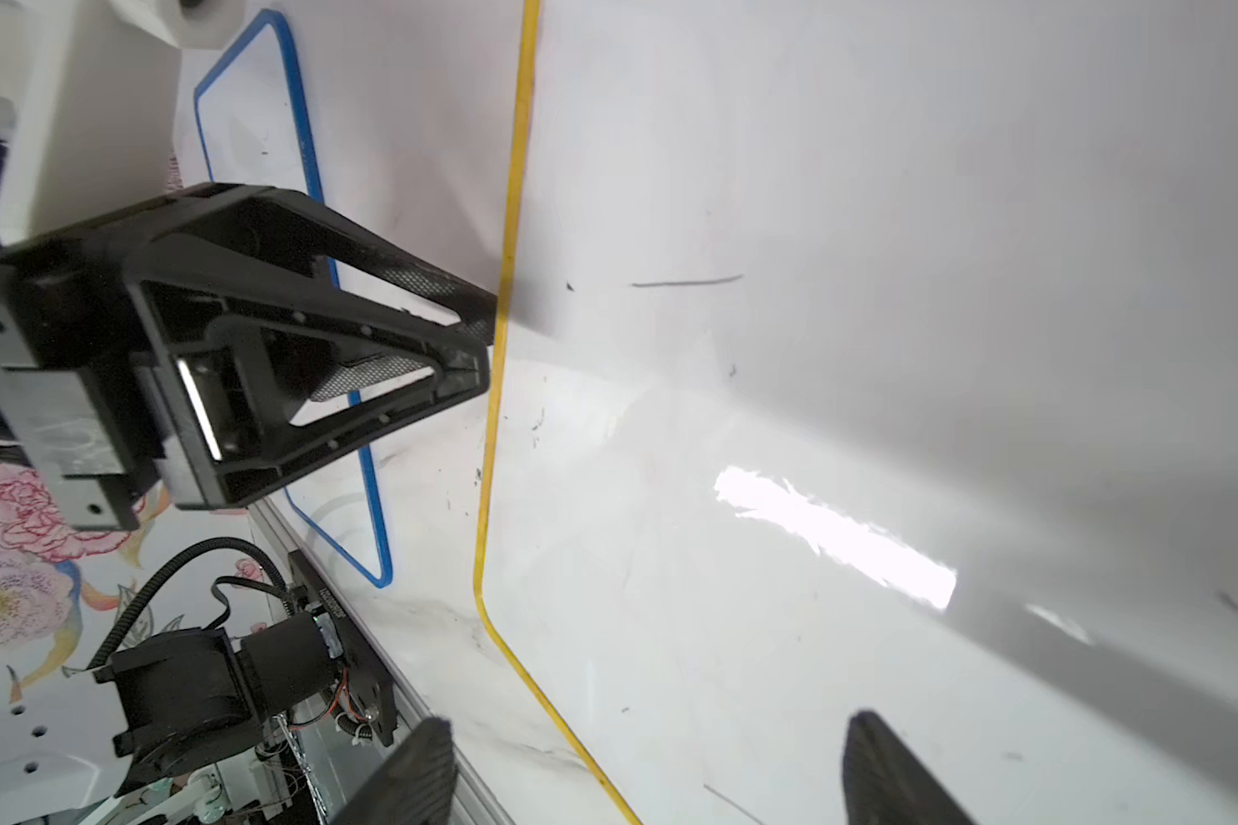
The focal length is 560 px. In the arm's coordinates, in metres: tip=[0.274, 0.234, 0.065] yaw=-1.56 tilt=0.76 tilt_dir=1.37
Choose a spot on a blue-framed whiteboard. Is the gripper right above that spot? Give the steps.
Blue-framed whiteboard: at (247, 99)
Going straight down, the gripper lands at: (816, 609)
Gap right in the image ≈ -0.352 m
Gap up in the image ≈ 0.151 m
Image right, in the arm's axes = (cos(yaw), sin(yaw)) = (cos(-1.56), sin(-1.56)) = (0.011, -1.000)
Image up, in the arm's axes = (-sin(yaw), cos(yaw)) = (1.000, 0.011)
Move = gap right × image right + gap up × image up = -0.352 × (0.011, -1.000) + 0.151 × (1.000, 0.011) = (0.147, 0.354) m
Target = tip + move = (0.274, 0.234) + (0.147, 0.354) = (0.421, 0.588) m
Length of the move = √(0.147² + 0.354²) = 0.383 m
Lined up (within 0.02 m)? 0.383 ≥ 0.02, so no
